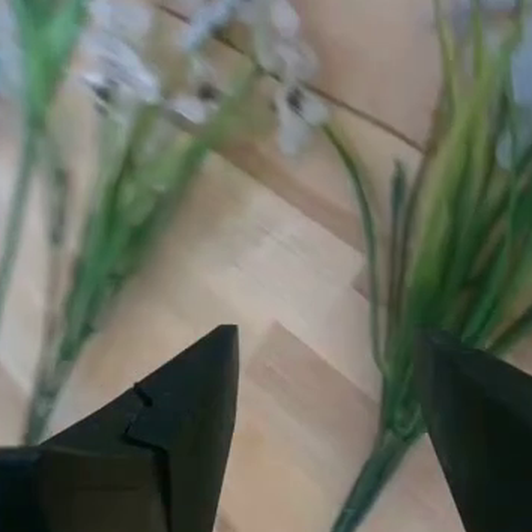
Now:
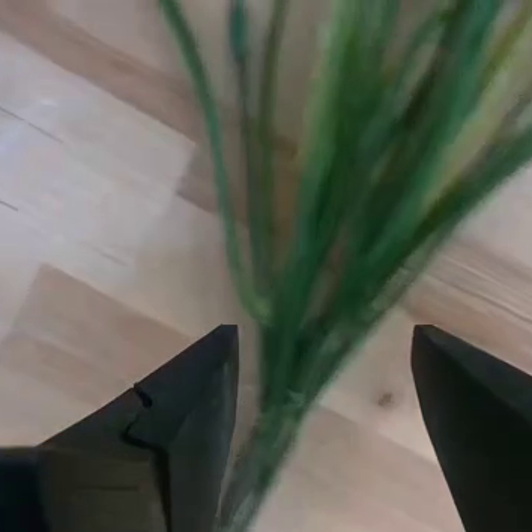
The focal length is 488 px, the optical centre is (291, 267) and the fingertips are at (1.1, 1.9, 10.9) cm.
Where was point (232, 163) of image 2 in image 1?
[385, 269]
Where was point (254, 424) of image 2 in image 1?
[371, 454]
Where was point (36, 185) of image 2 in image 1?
[277, 275]
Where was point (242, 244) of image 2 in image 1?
[381, 319]
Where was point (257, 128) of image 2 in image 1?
[401, 247]
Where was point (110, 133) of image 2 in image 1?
[318, 247]
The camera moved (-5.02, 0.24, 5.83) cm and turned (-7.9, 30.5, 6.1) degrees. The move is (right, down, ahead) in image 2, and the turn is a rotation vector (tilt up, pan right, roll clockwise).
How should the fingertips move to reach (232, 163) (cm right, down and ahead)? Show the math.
In image 1: (385, 269)
Lens distortion: small
With the camera's turn undone = (385, 269) rotated by (7.9, -30.5, -6.1) degrees = (113, 202)
Parallax in x = 113 - 232 = -119 px
Pixels from centre = 113 - 291 = -178 px
Depth = (focal length * move right - pixels from centre * move ahead) / parallax = (488 * (-5.02) - (-178) * 5.83) / (-119) = (-2449.76 - (-1037.74)) / (-119) = -1412.02 / (-119) = 11.9 cm
Right of the camera = (x - centre x) * depth / focal length = (232 - 291) * 11.9 / 488 = -1.4 cm
Down from the camera = (y - centre y) * depth / focal length = (163 - 267) * 11.9 / 488 = -2.5 cm
From the fingertips = (right, down, depth) - fingertips = (-1.4, -2.5, 11.9) - (1.1, 1.9, 10.9) = (-2.5, -4.4, 1.0) cm
Between the fingers? no
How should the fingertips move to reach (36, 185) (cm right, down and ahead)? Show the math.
In image 1: (277, 275)
Lens distortion: small
With the camera's turn undone = (277, 275) rotated by (7.9, -30.5, -6.1) degrees = (-20, 219)
Parallax in x = -20 - 36 = -56 px
Pixels from centre = -20 - 291 = -311 px
Depth = (focal length * move right - pixels from centre * move ahead) / parallax = (488 * (-5.02) - (-311) * 5.83) / (-56) = (-2449.76 - (-1813.13)) / (-56) = -636.63 / (-56) = 11.4 cm
Right of the camera = (x - centre x) * depth / focal length = (36 - 291) * 11.4 / 488 = -6.0 cm
Down from the camera = (y - centre y) * depth / focal length = (185 - 267) * 11.4 / 488 = -1.9 cm
From the fingertips = (right, down, depth) - fingertips = (-6.0, -1.9, 11.4) - (1.1, 1.9, 10.9) = (-7.1, -3.8, 0.5) cm
Between the fingers? no
